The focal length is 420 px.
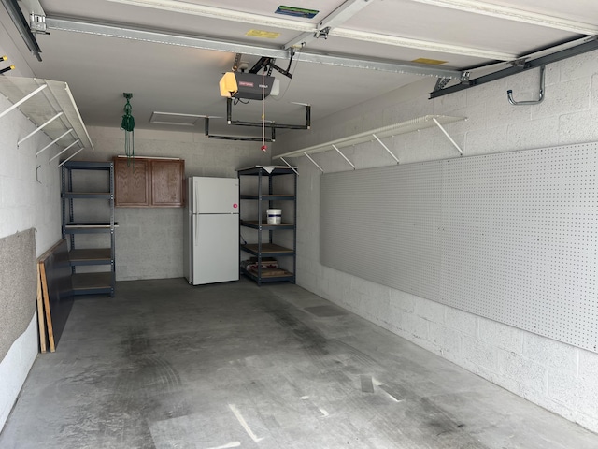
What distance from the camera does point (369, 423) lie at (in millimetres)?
2590

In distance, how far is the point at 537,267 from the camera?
279 centimetres

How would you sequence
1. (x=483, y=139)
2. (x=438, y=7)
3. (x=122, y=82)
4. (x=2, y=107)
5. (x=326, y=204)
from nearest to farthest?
(x=438, y=7)
(x=2, y=107)
(x=483, y=139)
(x=122, y=82)
(x=326, y=204)

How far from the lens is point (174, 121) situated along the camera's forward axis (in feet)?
19.7

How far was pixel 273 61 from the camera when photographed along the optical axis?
3.17 m

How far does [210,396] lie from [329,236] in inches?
119

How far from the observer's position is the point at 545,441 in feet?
7.88

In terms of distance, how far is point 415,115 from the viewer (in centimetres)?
401

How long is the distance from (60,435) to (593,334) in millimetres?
3146

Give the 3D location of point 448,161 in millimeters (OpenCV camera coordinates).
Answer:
(1248, -528, 3529)

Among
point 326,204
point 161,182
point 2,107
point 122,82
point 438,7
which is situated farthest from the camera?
point 161,182

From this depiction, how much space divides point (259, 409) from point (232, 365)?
785mm

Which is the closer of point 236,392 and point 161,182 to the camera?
point 236,392

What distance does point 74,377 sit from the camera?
3.22 metres

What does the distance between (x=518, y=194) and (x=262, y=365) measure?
2.35 meters

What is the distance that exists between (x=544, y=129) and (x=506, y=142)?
0.29m

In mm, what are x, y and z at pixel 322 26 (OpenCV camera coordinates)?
(129, -1072, 2287)

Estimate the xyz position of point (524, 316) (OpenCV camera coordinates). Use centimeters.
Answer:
(154, 63, 288)

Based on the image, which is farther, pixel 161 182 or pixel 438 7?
pixel 161 182

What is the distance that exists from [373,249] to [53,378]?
10.3 feet

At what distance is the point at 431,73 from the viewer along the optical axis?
327cm

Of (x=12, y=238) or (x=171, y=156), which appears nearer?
(x=12, y=238)

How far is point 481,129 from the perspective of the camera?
3.25 m
